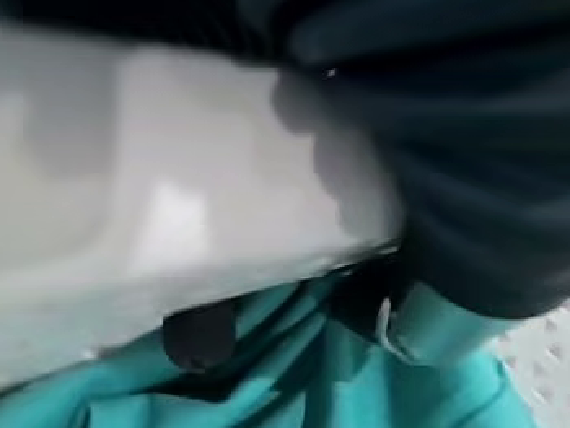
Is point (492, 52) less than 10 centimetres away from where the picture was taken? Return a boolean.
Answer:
True
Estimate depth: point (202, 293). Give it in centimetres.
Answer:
About 7.6 centimetres.
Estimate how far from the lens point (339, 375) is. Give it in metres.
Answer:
About 0.110 metres.
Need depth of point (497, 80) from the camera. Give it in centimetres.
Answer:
About 5.4 centimetres.
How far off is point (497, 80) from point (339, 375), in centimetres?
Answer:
About 7.5 centimetres.
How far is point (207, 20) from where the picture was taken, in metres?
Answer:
About 0.076 metres.
